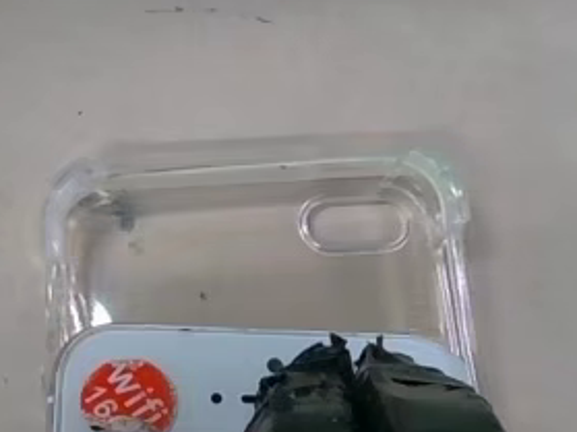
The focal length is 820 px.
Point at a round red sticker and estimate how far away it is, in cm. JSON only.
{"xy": [127, 395], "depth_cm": 9.3}
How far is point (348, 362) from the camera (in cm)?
9.8
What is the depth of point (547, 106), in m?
0.117
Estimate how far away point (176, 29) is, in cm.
11.5
